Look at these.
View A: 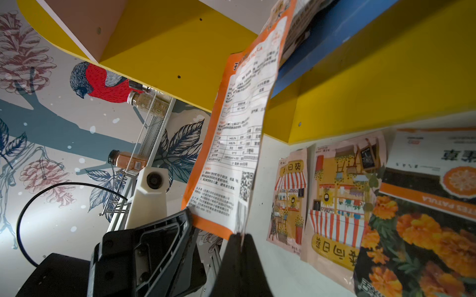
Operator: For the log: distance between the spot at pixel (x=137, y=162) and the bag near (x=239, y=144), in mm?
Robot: approx 497 millimeters
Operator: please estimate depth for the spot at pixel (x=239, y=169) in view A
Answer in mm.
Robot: Somewhere near 115 millimeters.
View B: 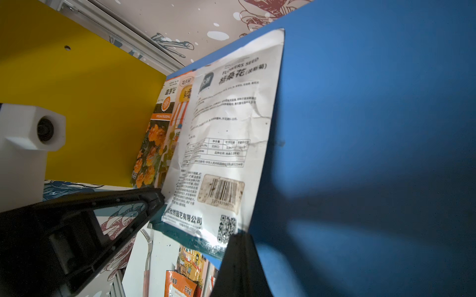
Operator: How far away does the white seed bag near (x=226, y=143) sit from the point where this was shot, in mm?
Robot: 130 millimeters, roughly.
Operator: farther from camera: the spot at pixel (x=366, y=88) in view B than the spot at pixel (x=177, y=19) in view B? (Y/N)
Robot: N
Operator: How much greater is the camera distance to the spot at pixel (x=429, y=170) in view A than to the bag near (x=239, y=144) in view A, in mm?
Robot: 31 millimeters behind.
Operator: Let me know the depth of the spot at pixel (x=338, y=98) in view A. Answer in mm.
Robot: Roughly 279 millimeters from the viewpoint.
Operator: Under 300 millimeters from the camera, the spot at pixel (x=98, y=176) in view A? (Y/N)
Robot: N
